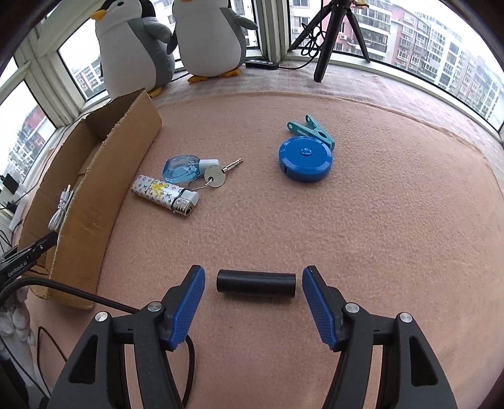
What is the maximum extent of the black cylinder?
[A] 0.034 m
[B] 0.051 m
B
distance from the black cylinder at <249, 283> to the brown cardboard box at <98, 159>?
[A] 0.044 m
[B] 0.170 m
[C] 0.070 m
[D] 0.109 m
B
